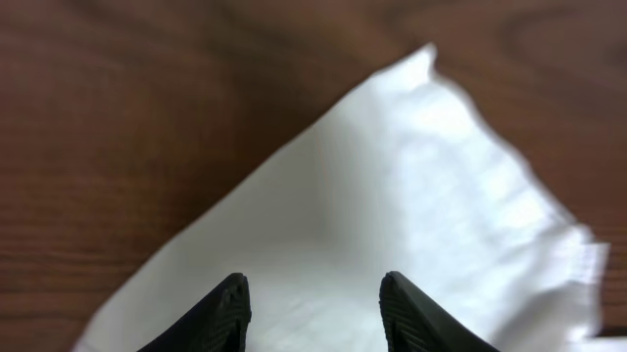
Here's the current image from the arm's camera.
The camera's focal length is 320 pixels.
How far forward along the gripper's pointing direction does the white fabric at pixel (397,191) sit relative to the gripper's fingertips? 8.0 centimetres
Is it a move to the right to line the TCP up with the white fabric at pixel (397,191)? yes
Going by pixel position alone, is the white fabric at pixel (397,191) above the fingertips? yes
